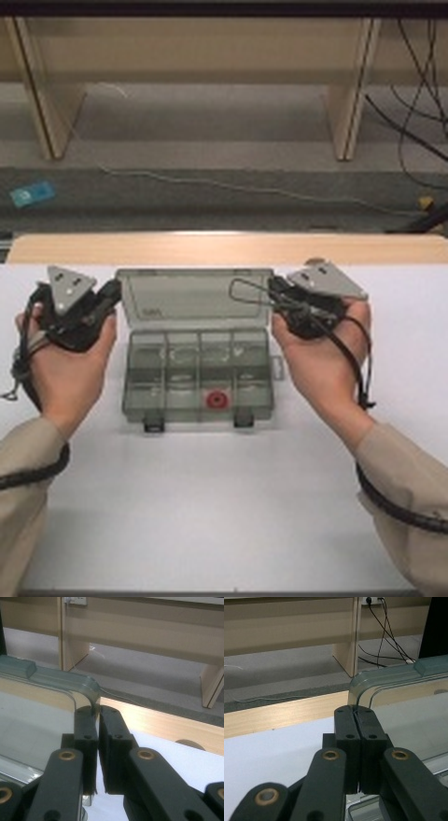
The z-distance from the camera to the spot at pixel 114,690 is 1.72 meters.
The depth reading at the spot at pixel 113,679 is 1.87 meters.
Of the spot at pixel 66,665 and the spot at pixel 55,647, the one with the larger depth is the spot at pixel 55,647.
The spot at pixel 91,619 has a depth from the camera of 1.50 meters.
